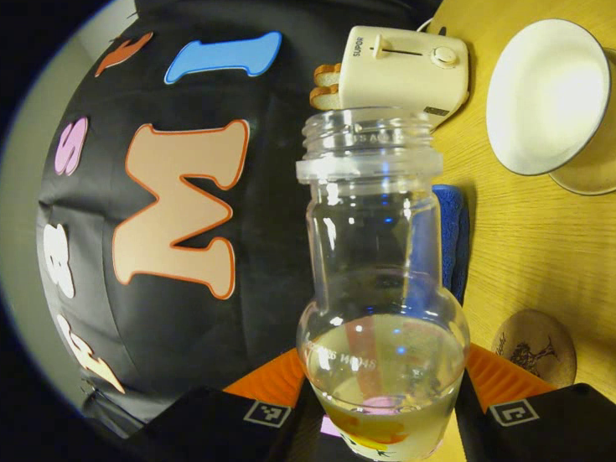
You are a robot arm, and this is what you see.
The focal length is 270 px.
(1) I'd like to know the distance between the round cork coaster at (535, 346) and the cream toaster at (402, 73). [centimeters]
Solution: Roughly 37.9 cm
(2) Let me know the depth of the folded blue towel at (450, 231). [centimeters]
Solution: Roughly 25.5 cm
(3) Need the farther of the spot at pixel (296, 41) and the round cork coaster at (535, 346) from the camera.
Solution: The spot at pixel (296, 41)
